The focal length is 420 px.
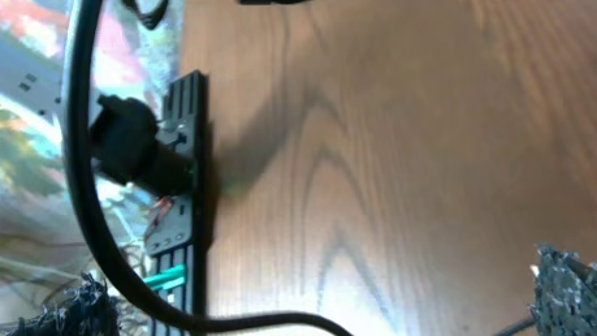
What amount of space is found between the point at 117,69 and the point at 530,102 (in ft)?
3.113

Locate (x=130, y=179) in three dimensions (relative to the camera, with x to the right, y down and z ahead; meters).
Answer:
(-0.193, 0.013, 0.493)

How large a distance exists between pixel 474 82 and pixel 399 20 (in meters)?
0.149

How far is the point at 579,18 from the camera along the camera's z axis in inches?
16.31

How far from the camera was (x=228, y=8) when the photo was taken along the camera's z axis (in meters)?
0.754

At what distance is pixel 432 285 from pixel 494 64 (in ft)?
0.792

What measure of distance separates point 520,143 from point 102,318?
38.8 cm

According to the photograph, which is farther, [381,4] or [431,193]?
[381,4]

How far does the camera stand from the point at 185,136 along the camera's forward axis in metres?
0.595

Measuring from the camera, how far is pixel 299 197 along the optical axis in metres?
0.480

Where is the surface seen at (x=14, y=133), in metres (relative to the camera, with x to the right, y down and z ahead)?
(-0.840, -0.103, 1.264)

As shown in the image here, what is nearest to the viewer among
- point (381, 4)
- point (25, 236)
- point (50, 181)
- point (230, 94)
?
point (381, 4)

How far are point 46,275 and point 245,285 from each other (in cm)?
170.5

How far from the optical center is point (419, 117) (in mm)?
452

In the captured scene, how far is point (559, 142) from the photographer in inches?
14.52

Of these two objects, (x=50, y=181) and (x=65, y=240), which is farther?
(x=65, y=240)

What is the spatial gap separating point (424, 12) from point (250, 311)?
1.345ft

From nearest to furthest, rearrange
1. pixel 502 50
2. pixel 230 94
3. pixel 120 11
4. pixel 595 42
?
pixel 595 42
pixel 502 50
pixel 230 94
pixel 120 11

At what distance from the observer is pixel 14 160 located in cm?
134.6

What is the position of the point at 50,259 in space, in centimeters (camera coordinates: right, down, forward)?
(-102.6, 37.9, 177.4)

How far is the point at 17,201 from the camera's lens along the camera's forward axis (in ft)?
4.867

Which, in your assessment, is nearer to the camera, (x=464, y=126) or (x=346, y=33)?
(x=464, y=126)

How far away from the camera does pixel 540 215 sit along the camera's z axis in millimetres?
350
